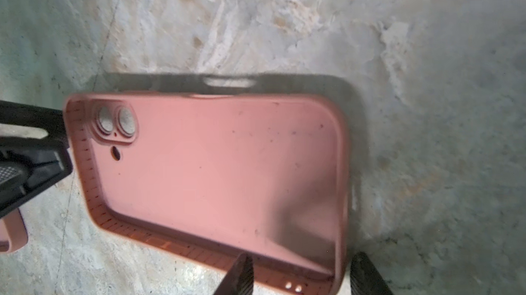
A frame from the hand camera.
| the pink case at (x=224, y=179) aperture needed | 7.5 cm. |
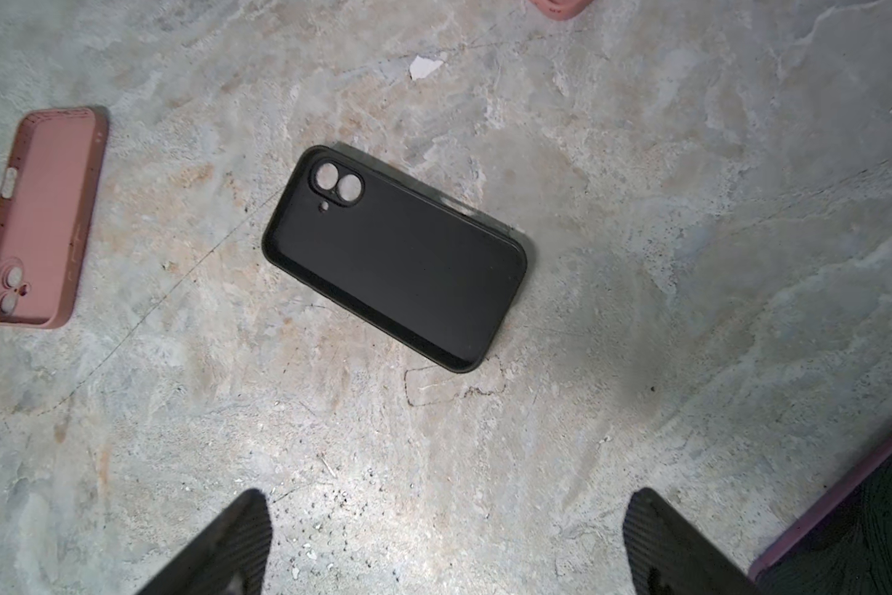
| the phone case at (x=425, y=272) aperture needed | 7.5 cm. |
